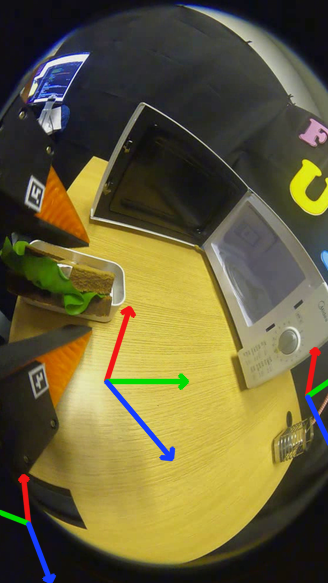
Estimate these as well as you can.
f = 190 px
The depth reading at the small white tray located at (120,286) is 25 centimeters.
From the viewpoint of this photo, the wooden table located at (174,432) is 20 centimeters away.
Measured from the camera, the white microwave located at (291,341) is 23 centimeters away.
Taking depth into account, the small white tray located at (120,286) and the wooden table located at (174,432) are 21 centimeters apart.
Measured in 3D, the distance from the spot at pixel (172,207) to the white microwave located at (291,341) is 37 centimeters.
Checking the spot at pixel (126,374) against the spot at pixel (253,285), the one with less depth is the spot at pixel (126,374).
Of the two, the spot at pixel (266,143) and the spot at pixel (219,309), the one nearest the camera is the spot at pixel (219,309).
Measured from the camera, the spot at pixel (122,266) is 33 centimeters away.
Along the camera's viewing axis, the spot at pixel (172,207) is 38 centimeters out.
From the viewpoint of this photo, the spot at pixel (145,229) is 41 centimeters away.
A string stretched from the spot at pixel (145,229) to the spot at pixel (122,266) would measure 13 centimeters.
